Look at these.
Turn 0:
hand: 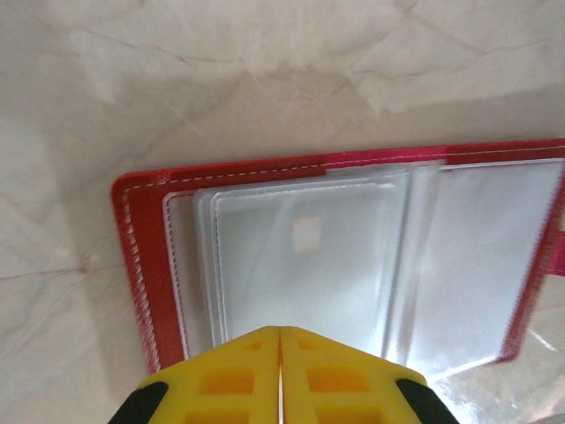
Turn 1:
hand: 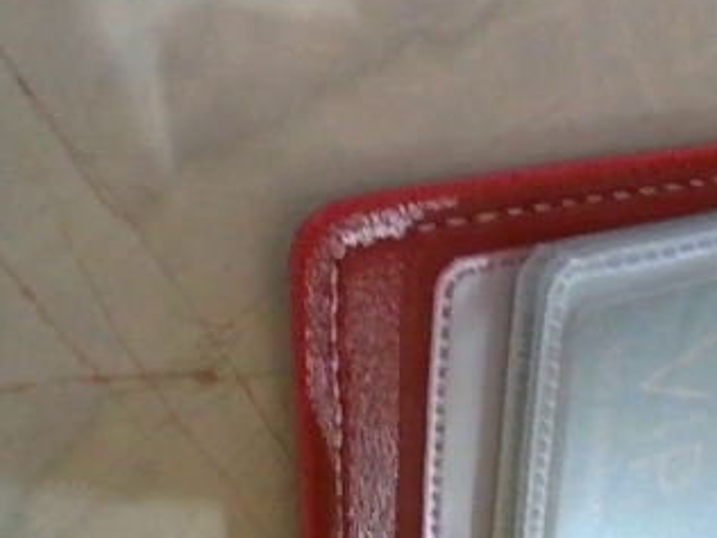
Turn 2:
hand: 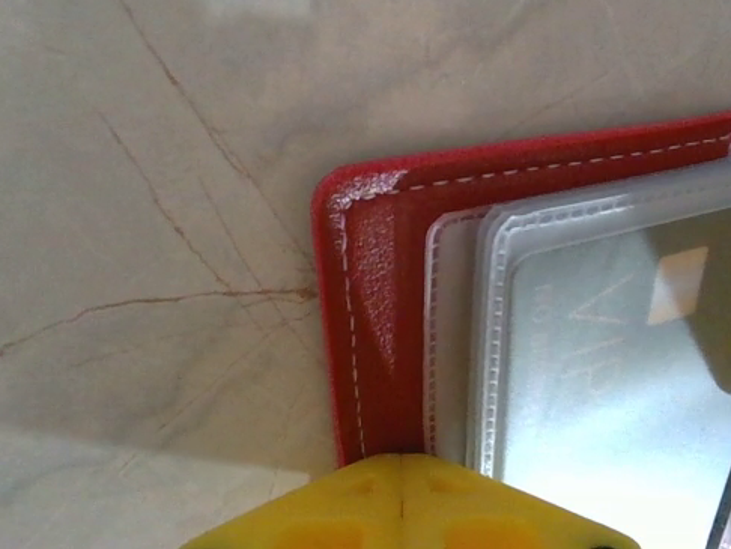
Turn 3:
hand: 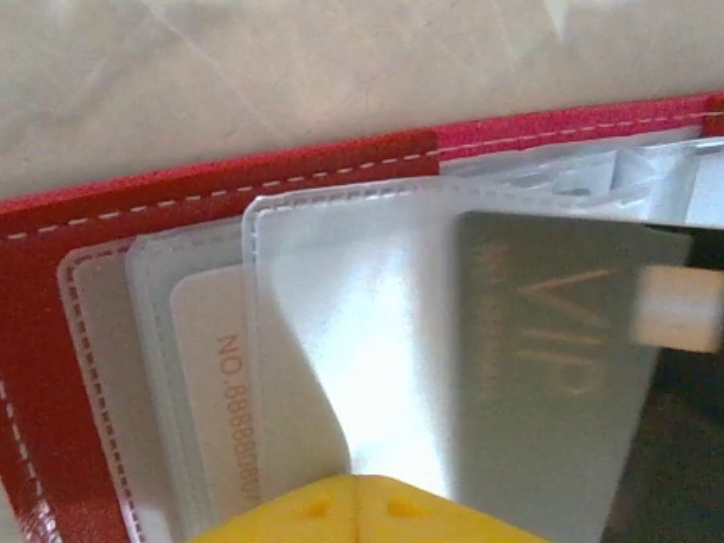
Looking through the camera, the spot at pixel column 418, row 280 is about 8 centimeters away.
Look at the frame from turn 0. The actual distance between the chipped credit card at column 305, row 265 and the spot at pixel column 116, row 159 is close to 6 centimeters.
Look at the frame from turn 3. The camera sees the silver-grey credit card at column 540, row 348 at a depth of 9 centimeters.
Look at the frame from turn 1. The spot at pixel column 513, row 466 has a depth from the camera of 9 centimeters.
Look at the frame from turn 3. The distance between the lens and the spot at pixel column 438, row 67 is 8 centimeters.
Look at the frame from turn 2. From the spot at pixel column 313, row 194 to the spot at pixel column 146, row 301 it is 2 centimeters.
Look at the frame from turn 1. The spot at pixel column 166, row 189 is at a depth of 7 centimeters.
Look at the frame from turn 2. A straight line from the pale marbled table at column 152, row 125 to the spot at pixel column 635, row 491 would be 10 centimeters long.
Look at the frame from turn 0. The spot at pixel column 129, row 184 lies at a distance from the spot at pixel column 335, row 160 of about 6 centimeters.
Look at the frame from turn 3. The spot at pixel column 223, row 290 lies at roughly 8 centimeters from the camera.
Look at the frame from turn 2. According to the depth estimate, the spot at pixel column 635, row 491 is 11 centimeters from the camera.
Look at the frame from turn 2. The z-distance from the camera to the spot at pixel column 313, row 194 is 7 centimeters.
